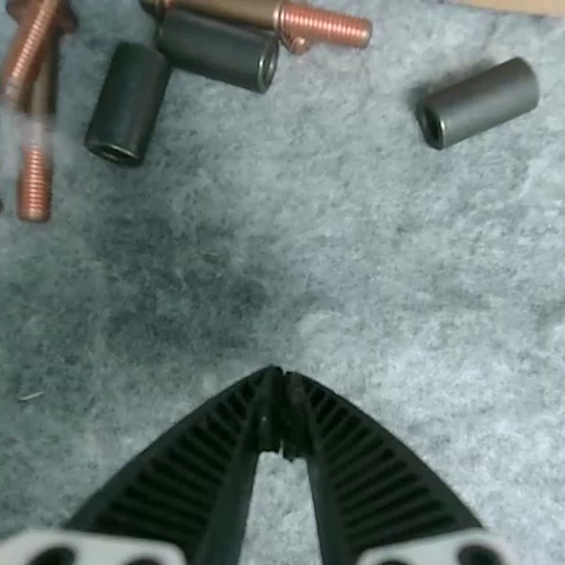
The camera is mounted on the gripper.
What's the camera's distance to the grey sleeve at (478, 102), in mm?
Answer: 162 millimeters.
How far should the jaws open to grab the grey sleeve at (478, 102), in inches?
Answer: 0.7 inches.
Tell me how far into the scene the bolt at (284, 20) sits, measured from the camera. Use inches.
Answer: 6.5 inches.
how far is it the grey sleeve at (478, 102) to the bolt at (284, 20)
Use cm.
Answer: 6.5 centimeters.
